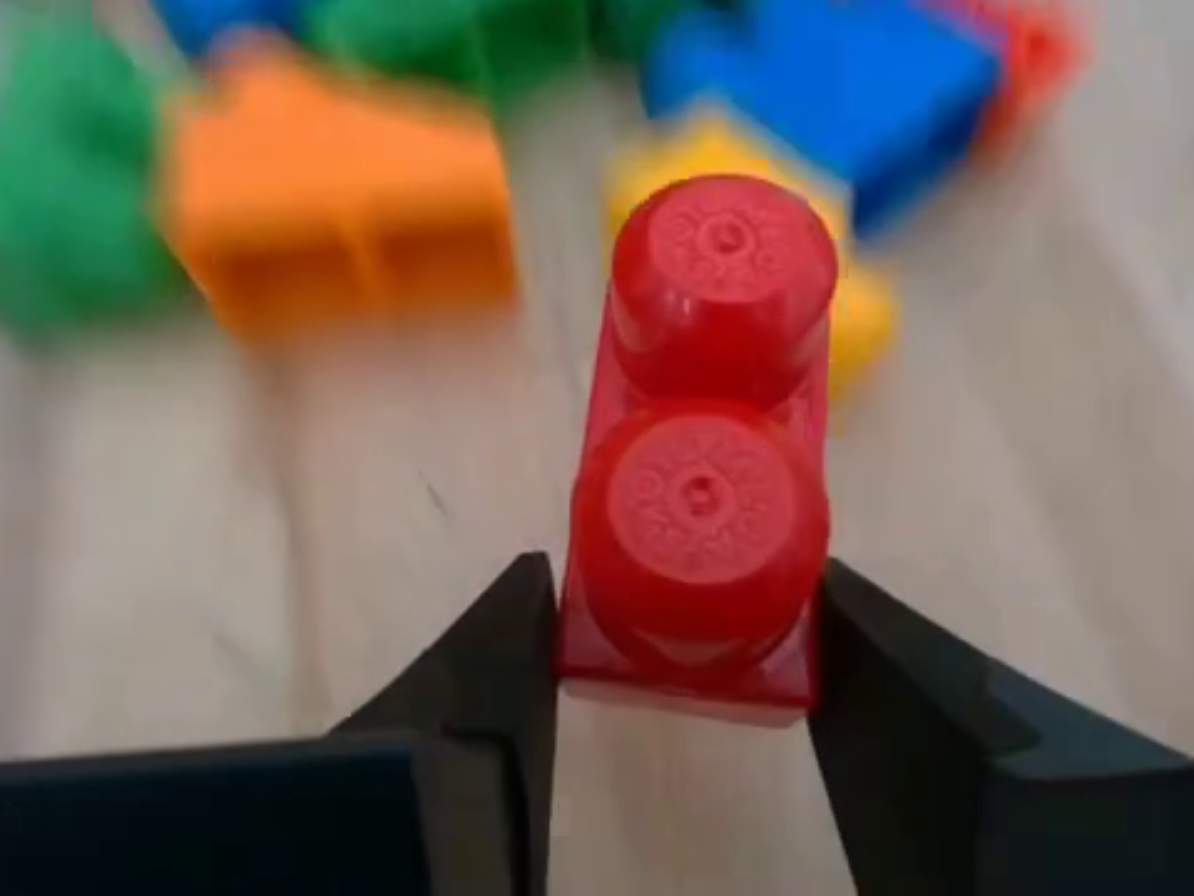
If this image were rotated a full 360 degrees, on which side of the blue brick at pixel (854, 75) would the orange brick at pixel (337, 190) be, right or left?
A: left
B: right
A
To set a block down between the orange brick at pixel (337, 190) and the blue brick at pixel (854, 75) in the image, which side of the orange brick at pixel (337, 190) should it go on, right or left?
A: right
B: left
A
